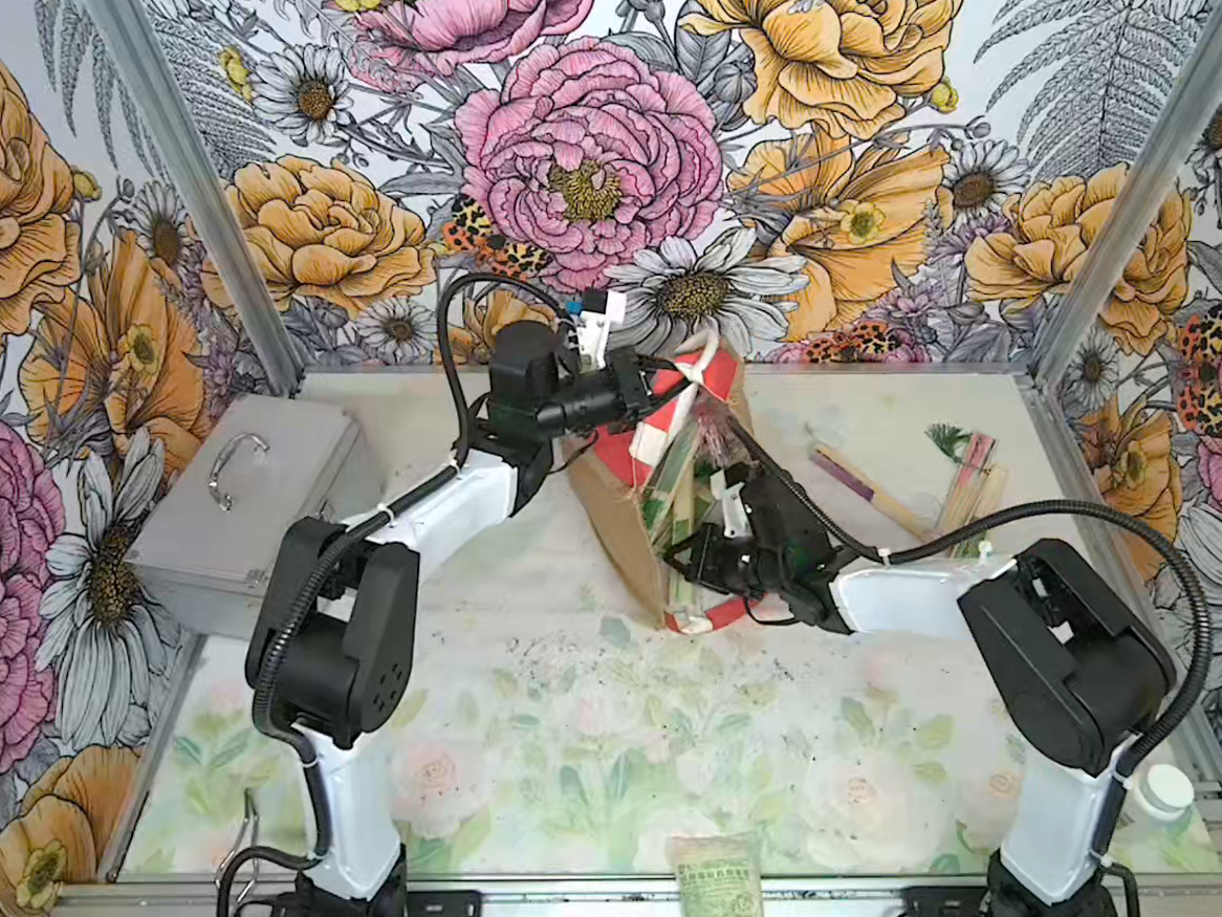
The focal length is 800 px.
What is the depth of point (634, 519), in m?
0.811
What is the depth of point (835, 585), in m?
0.706
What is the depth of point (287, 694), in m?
0.520
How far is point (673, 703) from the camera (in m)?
0.899
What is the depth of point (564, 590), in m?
0.995
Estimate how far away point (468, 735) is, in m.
0.876
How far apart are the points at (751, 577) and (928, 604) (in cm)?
24.5
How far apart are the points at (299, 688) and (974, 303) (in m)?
1.055
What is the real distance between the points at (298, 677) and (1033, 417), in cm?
108.0
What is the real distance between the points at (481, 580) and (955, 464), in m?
0.668
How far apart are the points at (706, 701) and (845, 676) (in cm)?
16.7
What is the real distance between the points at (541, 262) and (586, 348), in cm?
35.3
